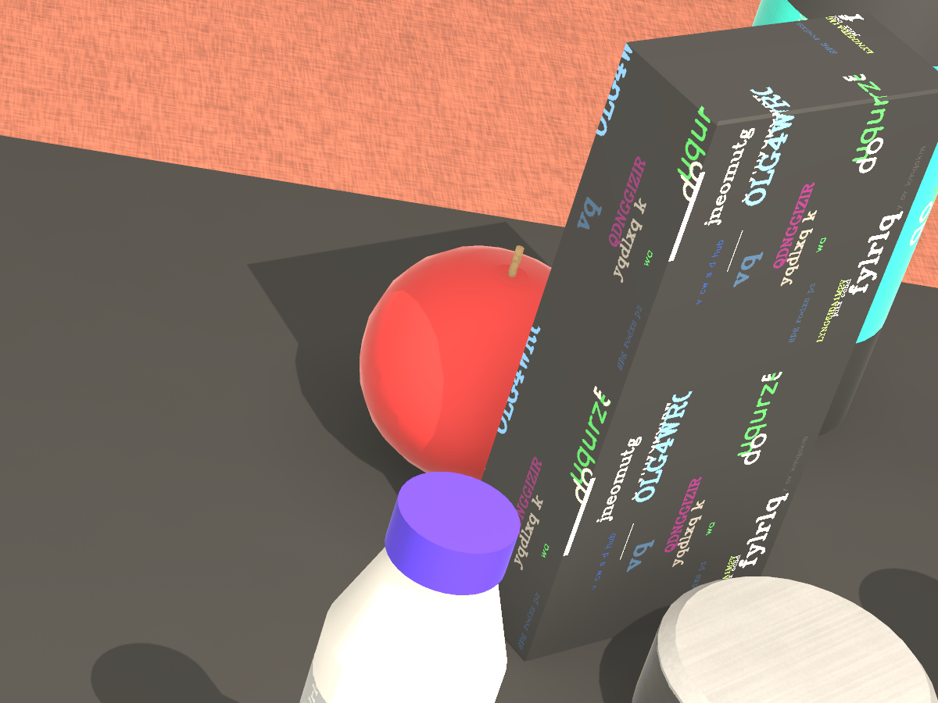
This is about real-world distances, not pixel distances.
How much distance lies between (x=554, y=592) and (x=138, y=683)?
125 millimetres

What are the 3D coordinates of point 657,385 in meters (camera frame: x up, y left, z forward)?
(-0.009, -0.053, 0.846)

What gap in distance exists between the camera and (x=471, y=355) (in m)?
0.912

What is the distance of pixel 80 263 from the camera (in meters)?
1.001

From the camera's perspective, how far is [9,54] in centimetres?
278.0

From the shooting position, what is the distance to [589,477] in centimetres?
85.5

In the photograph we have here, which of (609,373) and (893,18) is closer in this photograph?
(609,373)

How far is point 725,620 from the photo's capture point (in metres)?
0.878

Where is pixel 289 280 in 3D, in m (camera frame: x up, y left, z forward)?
(0.024, 0.061, 1.025)

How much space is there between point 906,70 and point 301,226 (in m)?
0.281

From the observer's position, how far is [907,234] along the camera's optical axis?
3.238 ft

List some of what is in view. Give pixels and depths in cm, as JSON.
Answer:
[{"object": "box", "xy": [702, 314], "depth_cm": 83.7}]

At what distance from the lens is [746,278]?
0.838 metres

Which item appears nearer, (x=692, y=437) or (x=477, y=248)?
(x=692, y=437)

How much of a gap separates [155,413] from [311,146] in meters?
1.852

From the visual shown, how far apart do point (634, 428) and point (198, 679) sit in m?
0.142

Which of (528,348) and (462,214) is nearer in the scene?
(528,348)

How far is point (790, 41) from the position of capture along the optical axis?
0.837m
